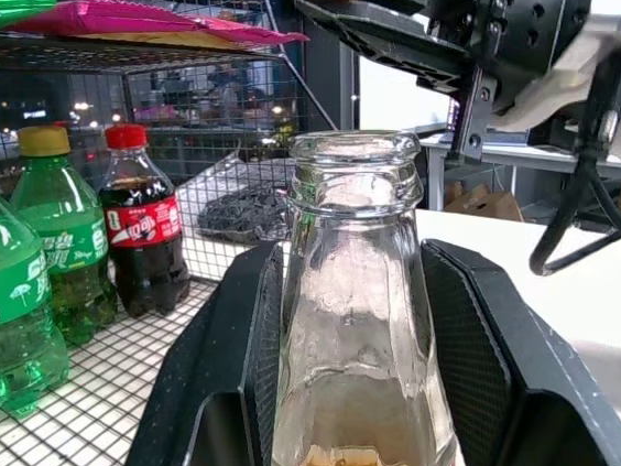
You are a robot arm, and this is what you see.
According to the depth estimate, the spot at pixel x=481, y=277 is 82 mm from the camera.
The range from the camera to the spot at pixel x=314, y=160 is 93 mm.
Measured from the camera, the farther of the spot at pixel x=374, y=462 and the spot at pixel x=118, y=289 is the spot at pixel x=118, y=289.
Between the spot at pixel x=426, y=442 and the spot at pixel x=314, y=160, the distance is 67 mm.
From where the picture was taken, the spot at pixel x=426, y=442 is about 95 mm away.
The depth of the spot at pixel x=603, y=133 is 160 mm.
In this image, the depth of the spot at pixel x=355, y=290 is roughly 92 mm.
